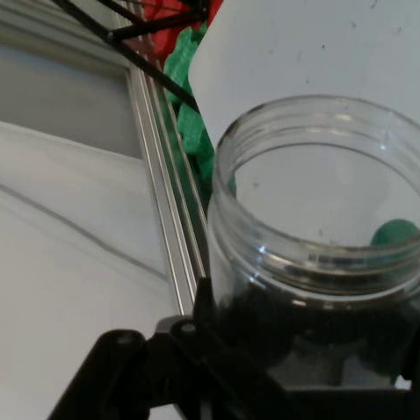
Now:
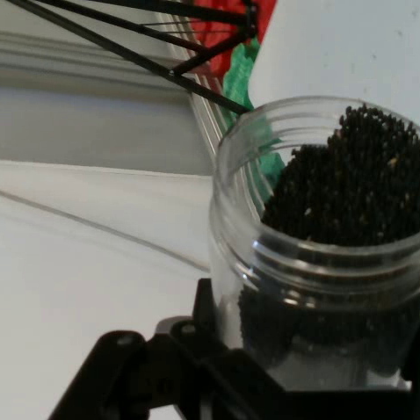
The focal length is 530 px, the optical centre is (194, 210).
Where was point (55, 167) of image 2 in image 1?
out of view
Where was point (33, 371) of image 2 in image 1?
out of view
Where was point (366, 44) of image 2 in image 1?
[318, 34]
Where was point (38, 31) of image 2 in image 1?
out of view
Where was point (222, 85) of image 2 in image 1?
[163, 67]
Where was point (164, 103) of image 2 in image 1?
[99, 75]
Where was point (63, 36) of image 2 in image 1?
out of view
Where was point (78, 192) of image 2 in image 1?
out of view
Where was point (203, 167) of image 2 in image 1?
[129, 147]
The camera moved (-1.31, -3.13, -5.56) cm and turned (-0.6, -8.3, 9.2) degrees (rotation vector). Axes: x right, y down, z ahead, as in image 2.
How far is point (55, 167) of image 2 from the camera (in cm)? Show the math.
Match in image 1: out of view, so can't triangulate
Estimated depth ≈ 90.6 cm
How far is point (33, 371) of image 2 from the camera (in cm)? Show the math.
Match in image 1: out of view, so can't triangulate
Estimated depth ≈ 64.2 cm
